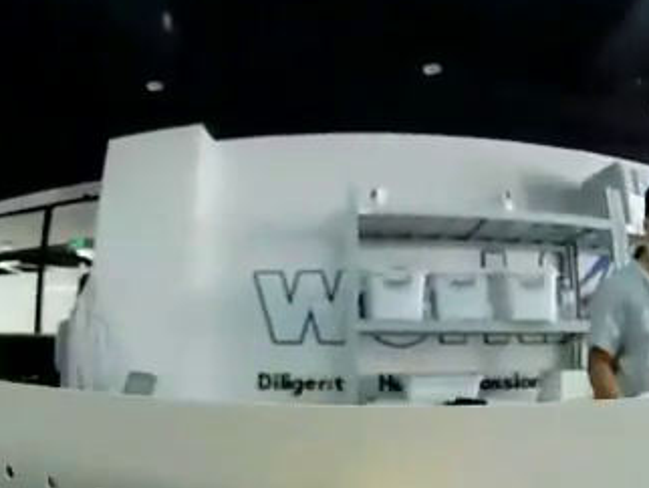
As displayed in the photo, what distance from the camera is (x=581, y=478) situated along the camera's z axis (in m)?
0.11

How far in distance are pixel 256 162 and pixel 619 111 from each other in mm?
2528

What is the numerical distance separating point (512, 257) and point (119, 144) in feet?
9.13

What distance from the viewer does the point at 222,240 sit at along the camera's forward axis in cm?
276.6

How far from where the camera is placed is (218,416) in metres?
0.12

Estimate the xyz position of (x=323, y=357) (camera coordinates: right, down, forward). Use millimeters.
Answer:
(-5, 693, 2542)

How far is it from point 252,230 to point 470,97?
1.63 meters

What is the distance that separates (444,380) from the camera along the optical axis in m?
2.18

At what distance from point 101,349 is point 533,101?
3.10 metres

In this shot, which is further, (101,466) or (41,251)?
(41,251)

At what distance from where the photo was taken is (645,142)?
98.79 inches

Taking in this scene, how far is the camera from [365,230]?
2365 mm

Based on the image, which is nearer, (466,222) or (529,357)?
(466,222)

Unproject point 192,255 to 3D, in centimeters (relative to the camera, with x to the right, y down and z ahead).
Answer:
(-80.7, 5.2, 254.2)

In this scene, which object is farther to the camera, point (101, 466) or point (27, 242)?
point (27, 242)

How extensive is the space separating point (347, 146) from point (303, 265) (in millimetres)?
873

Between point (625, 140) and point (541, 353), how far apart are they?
69.03 inches

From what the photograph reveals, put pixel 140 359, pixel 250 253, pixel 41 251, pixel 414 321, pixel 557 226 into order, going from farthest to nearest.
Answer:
pixel 41 251
pixel 250 253
pixel 140 359
pixel 557 226
pixel 414 321

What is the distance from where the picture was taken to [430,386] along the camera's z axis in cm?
212.3

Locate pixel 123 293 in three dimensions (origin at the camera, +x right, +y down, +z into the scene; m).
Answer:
(-1.261, 0.274, 2.473)

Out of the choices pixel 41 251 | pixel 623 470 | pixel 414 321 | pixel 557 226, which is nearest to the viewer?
pixel 623 470

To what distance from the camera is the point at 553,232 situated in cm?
232.0

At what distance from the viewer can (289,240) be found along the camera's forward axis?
273.7 cm
